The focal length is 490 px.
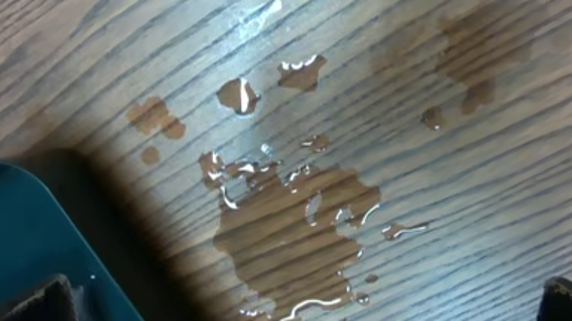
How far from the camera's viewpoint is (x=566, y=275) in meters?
0.222

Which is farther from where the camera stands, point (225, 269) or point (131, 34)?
point (225, 269)

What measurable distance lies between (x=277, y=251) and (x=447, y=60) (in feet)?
0.385

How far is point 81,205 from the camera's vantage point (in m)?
0.205

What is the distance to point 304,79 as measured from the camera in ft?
0.684

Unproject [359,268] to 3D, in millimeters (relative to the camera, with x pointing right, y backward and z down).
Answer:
(35, -232, 51)

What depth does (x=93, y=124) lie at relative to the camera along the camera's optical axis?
22.6 cm

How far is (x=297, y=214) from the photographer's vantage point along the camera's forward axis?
228mm

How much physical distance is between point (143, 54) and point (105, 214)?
0.074m

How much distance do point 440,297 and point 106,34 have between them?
0.643 ft

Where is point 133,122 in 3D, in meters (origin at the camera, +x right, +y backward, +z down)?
(-0.070, -0.223, -0.018)

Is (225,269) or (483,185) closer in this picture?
(483,185)

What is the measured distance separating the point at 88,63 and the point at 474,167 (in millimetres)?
178

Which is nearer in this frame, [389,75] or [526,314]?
[389,75]

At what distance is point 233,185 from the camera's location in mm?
227

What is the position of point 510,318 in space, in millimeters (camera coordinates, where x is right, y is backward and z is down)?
(107, -231, 76)

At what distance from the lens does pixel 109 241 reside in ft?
0.697

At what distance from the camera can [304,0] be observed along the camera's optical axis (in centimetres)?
19.8

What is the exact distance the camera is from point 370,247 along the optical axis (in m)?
0.229

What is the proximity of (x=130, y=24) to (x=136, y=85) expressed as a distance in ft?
0.088
